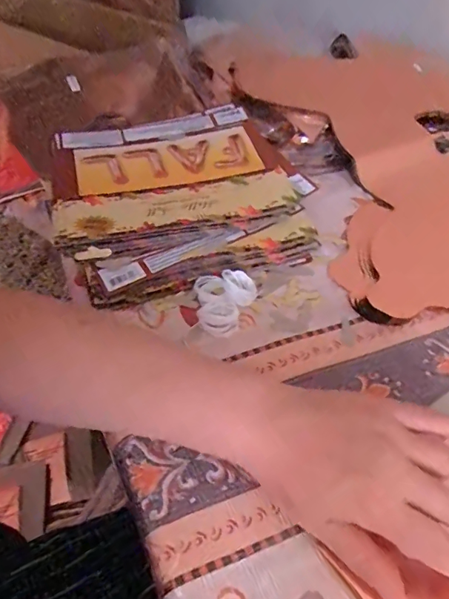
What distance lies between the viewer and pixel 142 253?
37.5 cm

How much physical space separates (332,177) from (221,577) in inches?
15.61

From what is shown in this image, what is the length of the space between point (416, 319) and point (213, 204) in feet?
0.64

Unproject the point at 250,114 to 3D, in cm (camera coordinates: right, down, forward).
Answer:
(2.8, -19.6, 48.6)

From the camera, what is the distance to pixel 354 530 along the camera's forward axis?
0.800 feet

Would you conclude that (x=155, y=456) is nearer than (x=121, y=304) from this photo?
Yes

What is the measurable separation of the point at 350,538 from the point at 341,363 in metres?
0.14

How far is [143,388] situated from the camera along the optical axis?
1.079ft

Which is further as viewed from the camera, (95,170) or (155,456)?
(95,170)

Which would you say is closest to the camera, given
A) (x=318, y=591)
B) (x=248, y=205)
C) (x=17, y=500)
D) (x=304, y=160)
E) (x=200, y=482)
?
(x=318, y=591)

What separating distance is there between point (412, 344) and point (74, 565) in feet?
1.25

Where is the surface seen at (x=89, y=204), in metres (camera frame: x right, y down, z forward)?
(-0.112, -0.079, 0.381)

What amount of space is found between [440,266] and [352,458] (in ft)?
0.78

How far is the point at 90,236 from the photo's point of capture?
36.6cm

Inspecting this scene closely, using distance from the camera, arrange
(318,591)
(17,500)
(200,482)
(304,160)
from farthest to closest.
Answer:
(17,500)
(304,160)
(200,482)
(318,591)

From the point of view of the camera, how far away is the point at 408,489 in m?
0.25

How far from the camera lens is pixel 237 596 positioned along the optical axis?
253 millimetres

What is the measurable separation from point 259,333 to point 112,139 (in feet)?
0.80

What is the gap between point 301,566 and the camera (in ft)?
0.87

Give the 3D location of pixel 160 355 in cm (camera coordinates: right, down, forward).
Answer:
(-4.9, 4.3, 34.9)

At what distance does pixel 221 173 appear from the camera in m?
0.42

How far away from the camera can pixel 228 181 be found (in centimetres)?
41.5

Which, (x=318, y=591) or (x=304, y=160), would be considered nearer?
(x=318, y=591)
